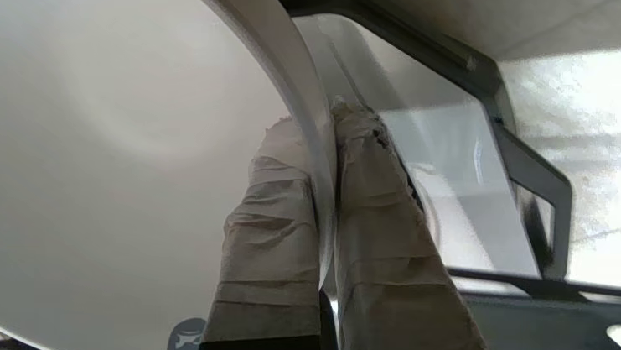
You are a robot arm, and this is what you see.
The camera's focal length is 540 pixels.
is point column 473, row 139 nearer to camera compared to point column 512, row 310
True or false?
false
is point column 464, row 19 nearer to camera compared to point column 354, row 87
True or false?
false
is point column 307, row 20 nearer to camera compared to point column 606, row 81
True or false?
true
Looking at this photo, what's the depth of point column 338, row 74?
The depth is 49.1 cm.
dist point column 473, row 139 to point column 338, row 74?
About 13.8 cm apart.
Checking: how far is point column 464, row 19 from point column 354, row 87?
Roughly 25.7 cm.
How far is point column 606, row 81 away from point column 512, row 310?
Straight line: 44.1 cm.
